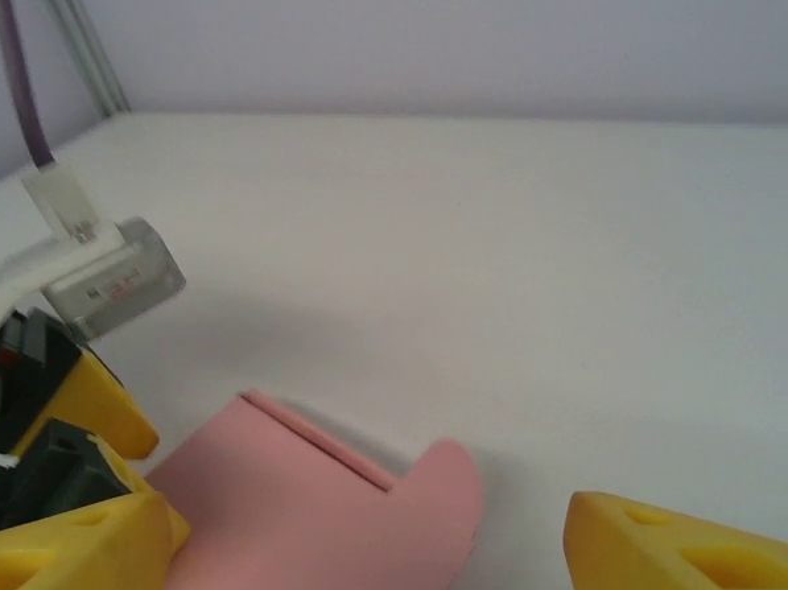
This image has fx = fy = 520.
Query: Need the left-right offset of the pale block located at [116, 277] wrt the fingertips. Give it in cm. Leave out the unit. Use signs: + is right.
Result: -9.1
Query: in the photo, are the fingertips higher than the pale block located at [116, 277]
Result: no
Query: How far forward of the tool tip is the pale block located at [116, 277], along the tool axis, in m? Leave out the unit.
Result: 0.102
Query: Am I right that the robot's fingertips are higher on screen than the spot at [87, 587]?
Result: yes
